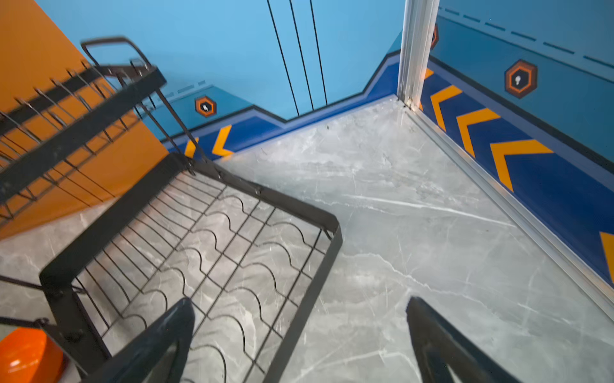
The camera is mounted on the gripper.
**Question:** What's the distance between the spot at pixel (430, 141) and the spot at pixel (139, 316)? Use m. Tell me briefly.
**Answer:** Somewhere around 0.565 m.

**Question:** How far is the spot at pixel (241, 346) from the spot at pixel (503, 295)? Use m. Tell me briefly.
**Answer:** Estimated: 0.320 m.

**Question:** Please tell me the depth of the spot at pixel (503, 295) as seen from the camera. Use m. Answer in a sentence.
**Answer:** Its depth is about 0.246 m.

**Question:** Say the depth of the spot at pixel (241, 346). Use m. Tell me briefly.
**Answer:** Close to 0.277 m.

